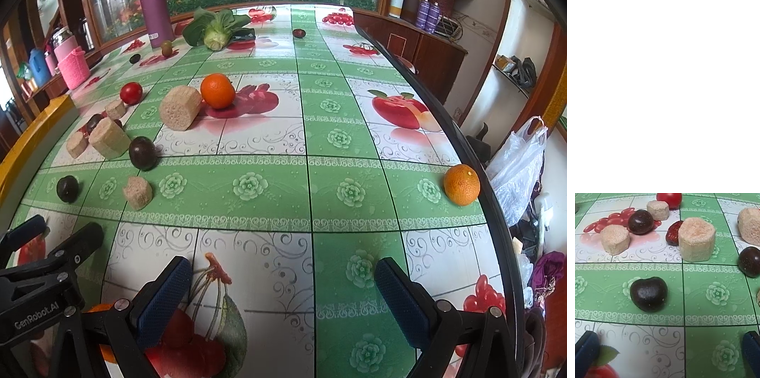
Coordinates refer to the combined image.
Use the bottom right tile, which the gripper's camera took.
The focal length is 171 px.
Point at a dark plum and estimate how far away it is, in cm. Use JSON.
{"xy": [648, 293], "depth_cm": 11.4}
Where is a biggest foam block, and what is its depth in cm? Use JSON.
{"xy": [696, 243], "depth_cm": 13.2}
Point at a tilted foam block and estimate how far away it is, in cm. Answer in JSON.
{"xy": [755, 225], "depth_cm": 15.6}
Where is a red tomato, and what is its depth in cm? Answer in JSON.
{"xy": [669, 197], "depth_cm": 19.2}
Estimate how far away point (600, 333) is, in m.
0.114
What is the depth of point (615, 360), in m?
0.102
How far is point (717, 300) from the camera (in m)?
0.131
